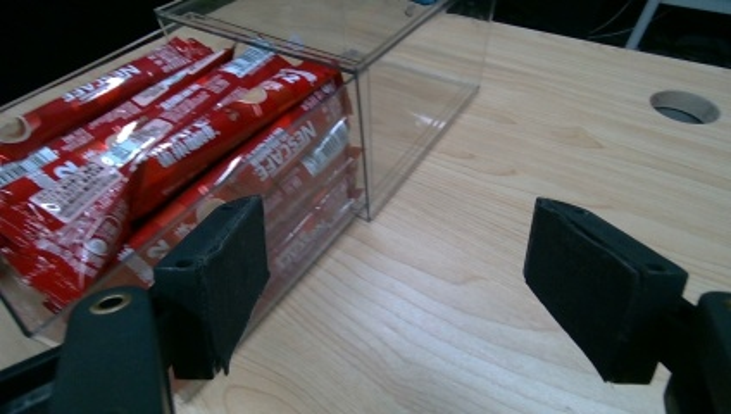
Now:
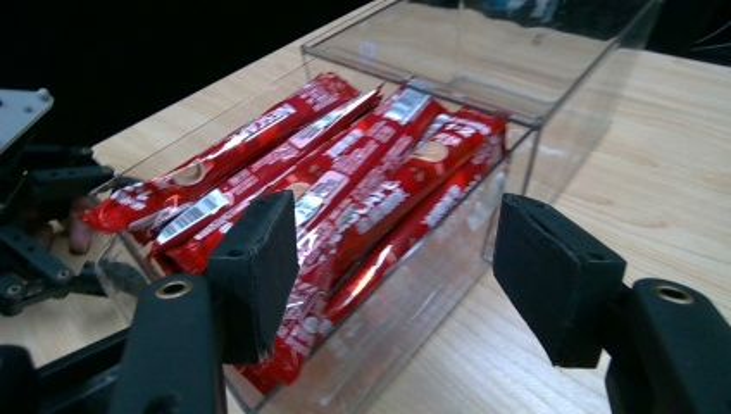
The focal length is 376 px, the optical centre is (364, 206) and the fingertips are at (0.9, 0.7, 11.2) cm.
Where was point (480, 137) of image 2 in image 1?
[305, 83]
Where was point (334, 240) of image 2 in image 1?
[131, 171]
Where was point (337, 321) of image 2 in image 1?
[138, 248]
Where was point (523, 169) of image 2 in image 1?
[357, 117]
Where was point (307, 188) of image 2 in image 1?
[129, 135]
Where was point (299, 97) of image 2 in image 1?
[146, 59]
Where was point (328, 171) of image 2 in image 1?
[153, 119]
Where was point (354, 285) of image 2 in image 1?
[162, 216]
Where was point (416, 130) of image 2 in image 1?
[254, 82]
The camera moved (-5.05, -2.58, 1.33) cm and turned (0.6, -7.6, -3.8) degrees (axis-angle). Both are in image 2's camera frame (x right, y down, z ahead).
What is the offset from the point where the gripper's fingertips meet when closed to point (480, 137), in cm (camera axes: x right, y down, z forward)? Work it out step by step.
In image 1: (305, 83)
Lens distortion: small
With the camera's turn undone = (305, 83) rotated by (-0.6, 7.6, 3.8) degrees = (363, 87)
Disparity in x = 363 - 480 = -117 px
Pixels from centre = 363 - 364 = -1 px
Depth = (focal length * move right - pixels from centre * move ahead) / disparity = (376 * (-5.05) - (-1) * 1.33) / (-117) = (-1898.8 - (-1.33)) / (-117) = -1897.47 / (-117) = 16.2 cm
Right of the camera = (x - centre x) * depth / focal length = (480 - 364) * 16.2 / 376 = 5.0 cm
Down from the camera = (y - centre y) * depth / focal length = (137 - 206) * 16.2 / 376 = -3.0 cm
Offset = (right, down, depth) - fingertips = (5.0, -3.0, 16.2) - (0.9, 0.7, 11.2) = (4.1, -3.7, 5.0) cm
Is that point where the fingertips would close? no
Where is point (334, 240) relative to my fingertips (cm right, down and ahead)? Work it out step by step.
In image 1: (131, 171)
Lens distortion: small
With the camera's turn undone = (131, 171) rotated by (-0.6, 7.6, 3.8) degrees = (198, 164)
Disparity in x = 198 - 334 = -136 px
Pixels from centre = 198 - 364 = -166 px
Depth = (focal length * move right - pixels from centre * move ahead) / disparity = (376 * (-5.05) - (-166) * 1.33) / (-136) = (-1898.8 - (-220.78)) / (-136) = -1678.02 / (-136) = 12.3 cm
Right of the camera = (x - centre x) * depth / focal length = (334 - 364) * 12.3 / 376 = -1.0 cm
Down from the camera = (y - centre y) * depth / focal length = (240 - 206) * 12.3 / 376 = 1.1 cm
Offset = (right, down, depth) - fingertips = (-1.0, 1.1, 12.3) - (0.9, 0.7, 11.2) = (-1.9, 0.4, 1.1) cm
Is that point where the fingertips would close? maybe
